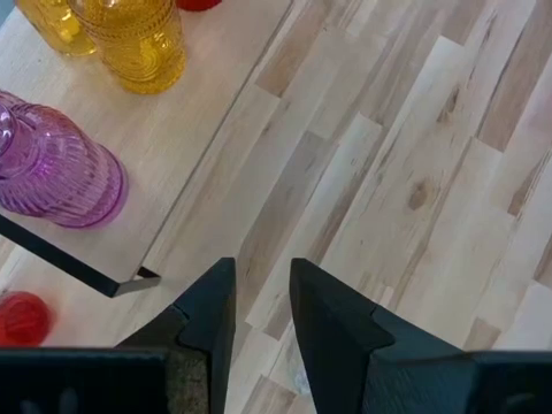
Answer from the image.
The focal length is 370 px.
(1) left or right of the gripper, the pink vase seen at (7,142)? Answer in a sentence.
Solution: I'd say left.
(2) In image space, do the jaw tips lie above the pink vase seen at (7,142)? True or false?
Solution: False.
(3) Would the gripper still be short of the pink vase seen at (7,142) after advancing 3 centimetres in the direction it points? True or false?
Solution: True.
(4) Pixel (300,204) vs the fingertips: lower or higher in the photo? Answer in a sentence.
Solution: In the photo, pixel (300,204) appears higher than the fingertips.
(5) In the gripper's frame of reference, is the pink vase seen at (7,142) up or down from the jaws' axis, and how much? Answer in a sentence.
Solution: You'd move 2.7 centimetres up.
